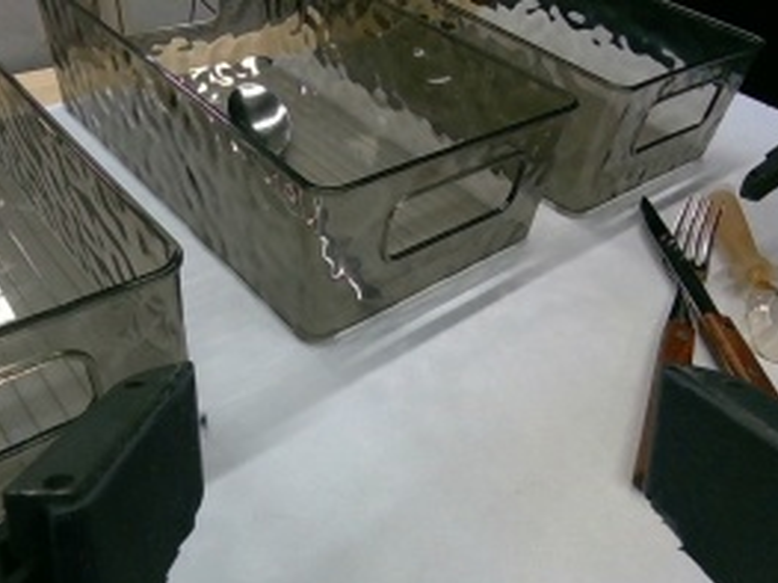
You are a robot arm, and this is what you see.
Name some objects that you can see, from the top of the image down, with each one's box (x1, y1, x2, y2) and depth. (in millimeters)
- clear gray plastic bin: [41, 0, 577, 340]; 388 mm
- clear gray plastic bin: [450, 0, 763, 213]; 457 mm
- metal spoon: [228, 83, 293, 154]; 362 mm
- wooden handle fork: [633, 296, 695, 491]; 290 mm

